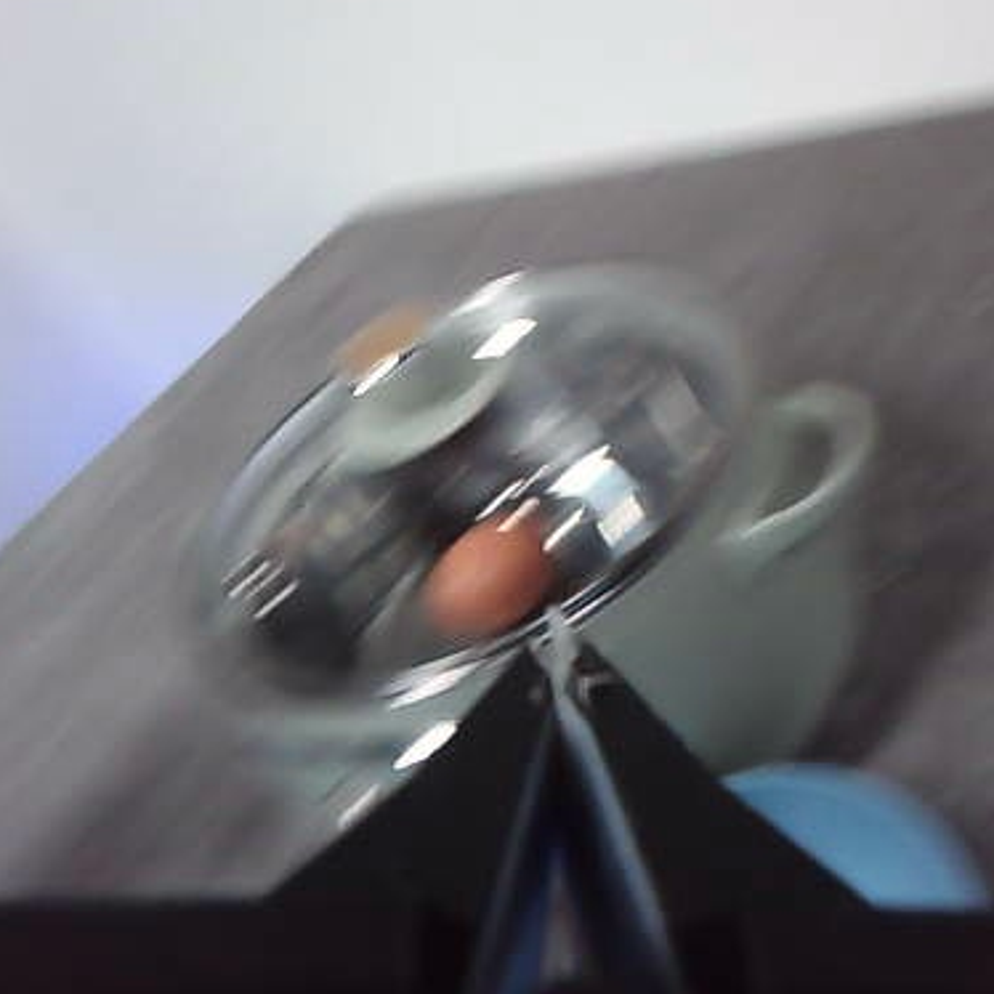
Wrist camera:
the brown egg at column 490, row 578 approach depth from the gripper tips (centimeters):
31.6
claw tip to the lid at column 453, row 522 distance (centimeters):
41.7
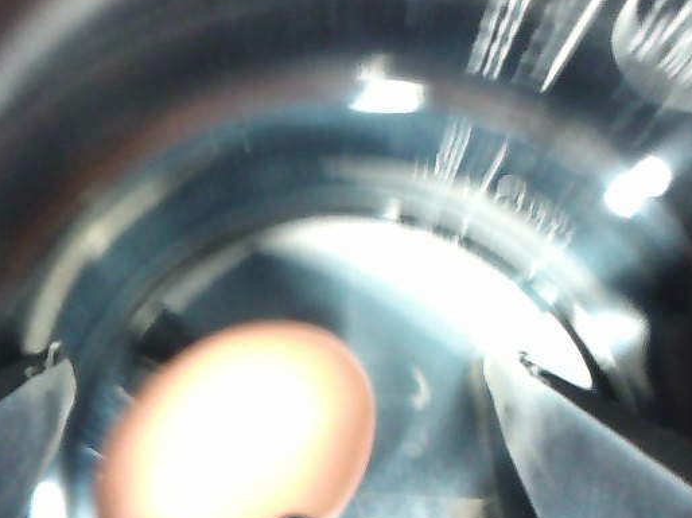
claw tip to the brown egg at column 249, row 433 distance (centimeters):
4.0
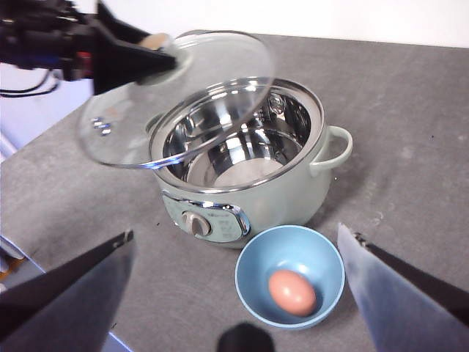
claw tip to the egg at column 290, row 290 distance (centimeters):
25.9
